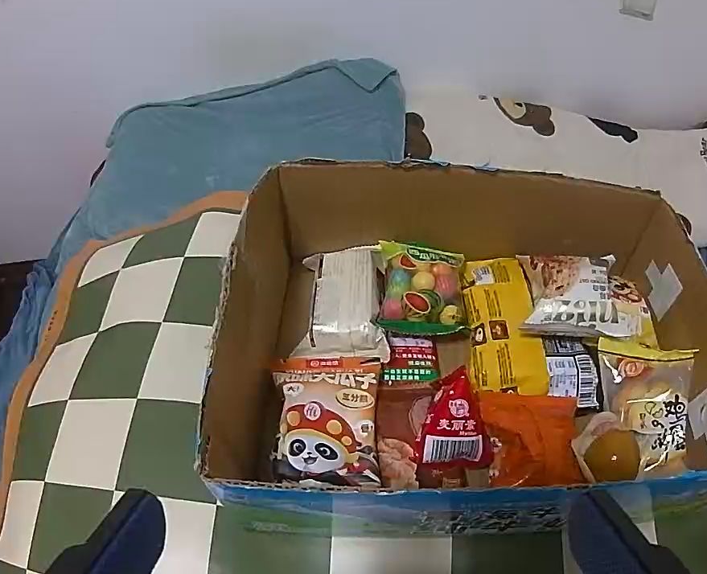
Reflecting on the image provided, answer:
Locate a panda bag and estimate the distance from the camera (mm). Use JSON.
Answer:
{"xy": [325, 418], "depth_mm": 320}

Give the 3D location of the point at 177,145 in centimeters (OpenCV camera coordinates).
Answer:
(-41.3, -34.1, 108.5)

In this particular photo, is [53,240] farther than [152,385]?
Yes

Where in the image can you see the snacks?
(474,366)

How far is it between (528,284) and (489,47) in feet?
2.726

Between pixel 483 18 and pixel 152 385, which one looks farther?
pixel 483 18

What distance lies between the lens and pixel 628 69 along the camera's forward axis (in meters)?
0.954

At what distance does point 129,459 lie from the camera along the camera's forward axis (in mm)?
322

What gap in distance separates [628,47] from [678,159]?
0.283m

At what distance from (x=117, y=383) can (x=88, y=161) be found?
3.961ft

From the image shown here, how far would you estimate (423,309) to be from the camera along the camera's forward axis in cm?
36.9

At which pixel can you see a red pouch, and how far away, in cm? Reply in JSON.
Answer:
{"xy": [454, 426], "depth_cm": 29.2}

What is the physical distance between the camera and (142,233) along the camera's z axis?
1.712 ft

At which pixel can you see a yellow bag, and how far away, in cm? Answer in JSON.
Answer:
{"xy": [502, 325], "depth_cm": 36.0}

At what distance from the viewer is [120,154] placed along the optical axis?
1.105 meters

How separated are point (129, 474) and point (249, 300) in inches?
6.19

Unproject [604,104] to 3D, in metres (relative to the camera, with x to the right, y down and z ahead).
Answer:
(0.601, -0.462, 1.037)

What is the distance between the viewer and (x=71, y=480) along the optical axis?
317mm

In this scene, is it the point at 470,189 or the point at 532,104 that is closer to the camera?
the point at 470,189

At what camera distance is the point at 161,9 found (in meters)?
0.962

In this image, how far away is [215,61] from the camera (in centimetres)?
107.5
